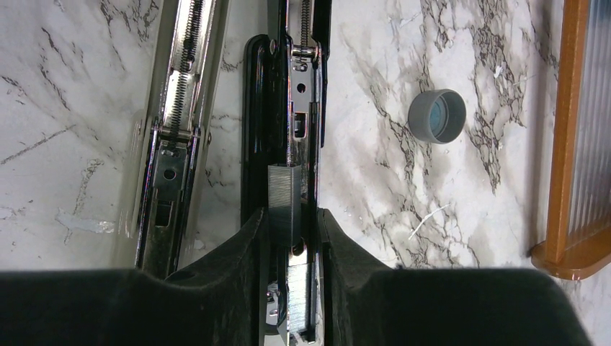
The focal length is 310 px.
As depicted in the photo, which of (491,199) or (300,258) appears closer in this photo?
(300,258)

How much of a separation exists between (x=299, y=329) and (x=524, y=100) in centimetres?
23.4

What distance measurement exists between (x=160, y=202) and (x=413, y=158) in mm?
153

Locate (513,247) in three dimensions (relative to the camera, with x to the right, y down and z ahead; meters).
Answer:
(0.181, 0.064, 0.272)

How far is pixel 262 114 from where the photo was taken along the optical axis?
14.0 centimetres

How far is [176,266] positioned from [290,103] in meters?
0.083

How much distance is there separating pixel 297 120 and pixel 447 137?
11.1 centimetres

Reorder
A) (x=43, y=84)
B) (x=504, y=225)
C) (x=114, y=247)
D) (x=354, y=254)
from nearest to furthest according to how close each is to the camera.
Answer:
(x=354, y=254)
(x=43, y=84)
(x=114, y=247)
(x=504, y=225)

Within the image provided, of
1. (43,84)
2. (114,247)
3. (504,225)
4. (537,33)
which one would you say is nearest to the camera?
(43,84)

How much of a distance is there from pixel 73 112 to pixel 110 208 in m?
0.042

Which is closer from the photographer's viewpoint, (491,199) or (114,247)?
(114,247)

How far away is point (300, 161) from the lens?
138 mm

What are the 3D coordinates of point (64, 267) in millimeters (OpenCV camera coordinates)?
(-105, 40, 133)

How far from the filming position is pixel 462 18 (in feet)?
0.647

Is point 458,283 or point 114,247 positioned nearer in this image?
point 458,283

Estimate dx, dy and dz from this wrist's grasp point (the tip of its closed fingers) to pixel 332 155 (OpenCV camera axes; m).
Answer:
(0.019, -0.030, 0.028)

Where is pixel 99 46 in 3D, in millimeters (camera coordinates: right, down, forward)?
(-83, -51, 123)

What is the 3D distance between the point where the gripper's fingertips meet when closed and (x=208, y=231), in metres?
0.046

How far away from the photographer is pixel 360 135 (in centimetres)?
18.2

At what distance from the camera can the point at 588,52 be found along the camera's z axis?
25.9cm

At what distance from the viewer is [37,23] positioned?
0.114 m

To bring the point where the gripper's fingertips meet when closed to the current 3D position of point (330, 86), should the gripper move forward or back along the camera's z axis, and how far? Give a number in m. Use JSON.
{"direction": "forward", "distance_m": 0.019}

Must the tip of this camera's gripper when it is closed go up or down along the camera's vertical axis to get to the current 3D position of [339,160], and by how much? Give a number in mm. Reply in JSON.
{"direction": "up", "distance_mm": 27}

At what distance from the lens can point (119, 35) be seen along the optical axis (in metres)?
0.125

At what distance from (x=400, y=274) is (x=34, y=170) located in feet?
0.487

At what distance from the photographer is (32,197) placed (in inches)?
4.88

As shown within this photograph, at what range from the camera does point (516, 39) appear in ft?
0.726
